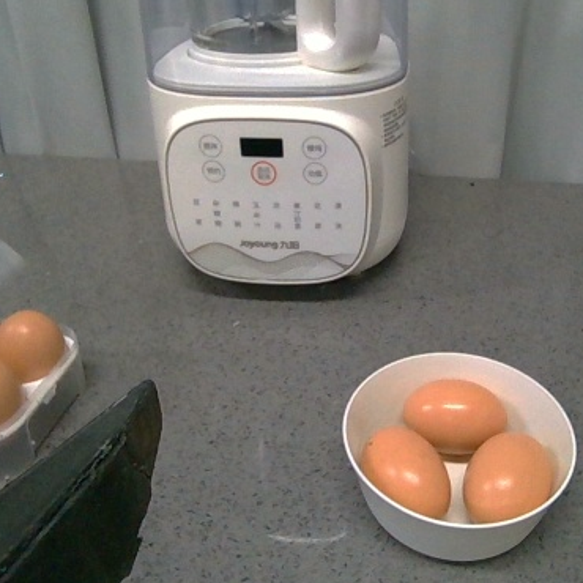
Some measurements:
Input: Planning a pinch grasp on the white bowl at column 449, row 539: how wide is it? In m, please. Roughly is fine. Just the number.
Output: 0.12
